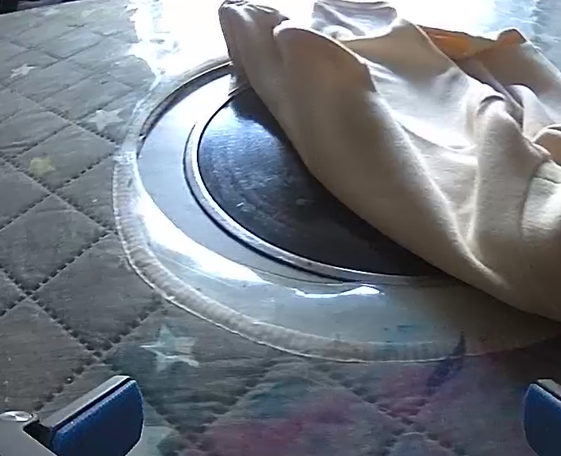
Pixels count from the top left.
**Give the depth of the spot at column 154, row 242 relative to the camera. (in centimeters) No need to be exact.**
28

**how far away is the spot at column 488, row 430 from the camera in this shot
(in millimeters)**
192

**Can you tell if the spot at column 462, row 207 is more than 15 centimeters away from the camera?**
Yes.

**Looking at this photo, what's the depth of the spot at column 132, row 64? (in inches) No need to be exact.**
17

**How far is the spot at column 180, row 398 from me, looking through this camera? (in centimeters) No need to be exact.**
21

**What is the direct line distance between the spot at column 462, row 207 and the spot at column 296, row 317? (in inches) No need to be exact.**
4

